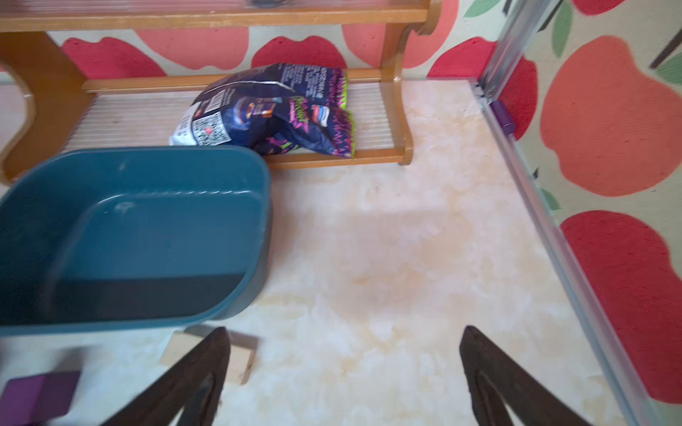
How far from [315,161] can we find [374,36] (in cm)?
23.8

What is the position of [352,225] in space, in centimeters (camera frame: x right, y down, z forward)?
(1.2, 2.3, 28.5)

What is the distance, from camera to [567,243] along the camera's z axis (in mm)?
336

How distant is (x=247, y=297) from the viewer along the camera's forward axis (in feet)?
0.66

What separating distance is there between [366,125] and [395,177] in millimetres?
94

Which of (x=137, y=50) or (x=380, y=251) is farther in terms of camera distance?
(x=137, y=50)

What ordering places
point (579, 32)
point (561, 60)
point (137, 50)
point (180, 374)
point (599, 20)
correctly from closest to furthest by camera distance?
point (180, 374) → point (599, 20) → point (579, 32) → point (561, 60) → point (137, 50)

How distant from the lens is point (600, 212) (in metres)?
0.30

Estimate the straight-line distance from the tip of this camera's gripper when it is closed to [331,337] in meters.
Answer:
0.15

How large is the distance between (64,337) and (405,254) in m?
0.34

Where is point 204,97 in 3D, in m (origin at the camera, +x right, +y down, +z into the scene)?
(-0.170, -0.123, 0.293)

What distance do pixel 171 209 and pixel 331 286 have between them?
0.21 meters

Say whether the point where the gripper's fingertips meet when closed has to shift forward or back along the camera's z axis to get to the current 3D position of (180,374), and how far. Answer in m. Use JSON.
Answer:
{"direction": "back", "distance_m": 0.023}

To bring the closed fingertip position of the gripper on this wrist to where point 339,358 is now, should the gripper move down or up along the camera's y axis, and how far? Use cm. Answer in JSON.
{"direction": "down", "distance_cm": 8.0}

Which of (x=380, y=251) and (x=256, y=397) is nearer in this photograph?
(x=256, y=397)

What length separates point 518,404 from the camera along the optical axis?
0.07 metres

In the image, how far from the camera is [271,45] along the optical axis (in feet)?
1.27

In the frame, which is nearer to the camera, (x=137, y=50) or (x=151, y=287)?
(x=151, y=287)

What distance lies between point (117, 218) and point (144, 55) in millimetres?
268

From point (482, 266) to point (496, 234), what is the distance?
4.5 centimetres

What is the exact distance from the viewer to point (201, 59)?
0.40m

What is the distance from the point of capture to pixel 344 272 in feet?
0.84

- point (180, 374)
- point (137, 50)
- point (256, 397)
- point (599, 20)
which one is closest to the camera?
point (180, 374)

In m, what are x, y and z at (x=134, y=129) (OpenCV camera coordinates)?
(-0.313, -0.105, 0.358)

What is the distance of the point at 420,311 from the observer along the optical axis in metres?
0.24

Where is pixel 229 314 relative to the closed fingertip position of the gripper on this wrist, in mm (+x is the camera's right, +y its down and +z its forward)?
(-99, 39, 113)

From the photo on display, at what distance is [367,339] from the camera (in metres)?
0.23
